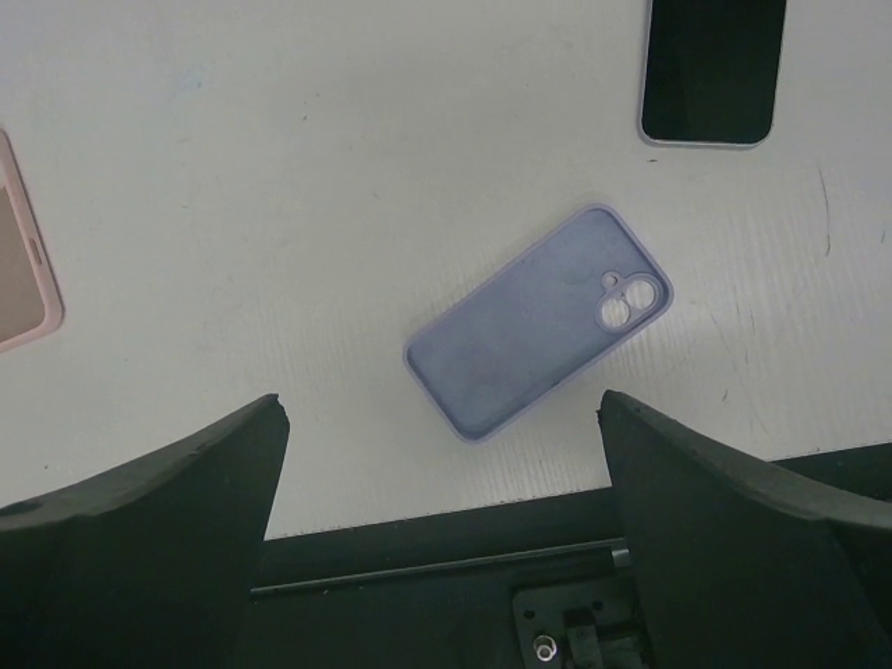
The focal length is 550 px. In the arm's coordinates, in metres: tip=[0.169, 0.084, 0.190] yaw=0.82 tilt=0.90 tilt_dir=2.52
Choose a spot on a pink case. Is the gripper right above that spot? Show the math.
Pink case: at (22, 212)
Where the gripper would land: (492, 374)
Error right in the picture ≈ -0.324 m
Error up in the picture ≈ 0.110 m
Picture right, in the arm's axes = (cos(yaw), sin(yaw)) = (cos(0.82), sin(0.82)) = (0.682, 0.731)
Picture up, in the arm's axes = (-sin(yaw), cos(yaw)) = (-0.731, 0.682)
Move = error right * picture right + error up * picture up = -0.324 * (0.682, 0.731) + 0.110 * (-0.731, 0.682) = (-0.301, -0.162) m
New position = tip + move = (0.169, 0.084) + (-0.301, -0.162) = (-0.132, -0.078) m
Length of the move = sqrt((-0.301)^2 + (-0.162)^2) = 0.342 m
Lined up (within 0.02 m)? 0.342 >= 0.02, so no
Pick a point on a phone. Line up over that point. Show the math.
Phone: at (714, 49)
Where the gripper would land: (492, 374)
Error right in the picture ≈ 0.124 m
Error up in the picture ≈ 0.182 m
Picture right, in the arm's axes = (cos(yaw), sin(yaw)) = (cos(0.82), sin(0.82)) = (0.682, 0.731)
Picture up, in the arm's axes = (-sin(yaw), cos(yaw)) = (-0.731, 0.682)
Move = error right * picture right + error up * picture up = 0.124 * (0.682, 0.731) + 0.182 * (-0.731, 0.682) = (-0.048, 0.215) m
New position = tip + move = (0.169, 0.084) + (-0.048, 0.215) = (0.121, 0.299) m
Length of the move = sqrt((-0.048)^2 + 0.215^2) = 0.220 m
Lined up before moving (within 0.02 m)? 0.220 >= 0.02, so no
